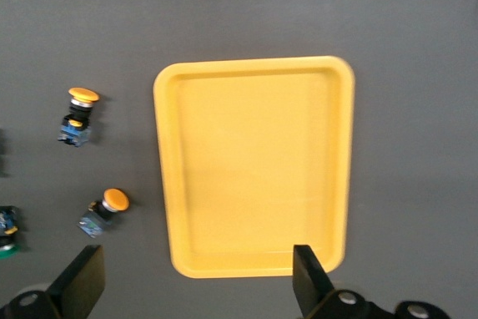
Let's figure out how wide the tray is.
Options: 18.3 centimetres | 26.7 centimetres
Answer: 26.7 centimetres
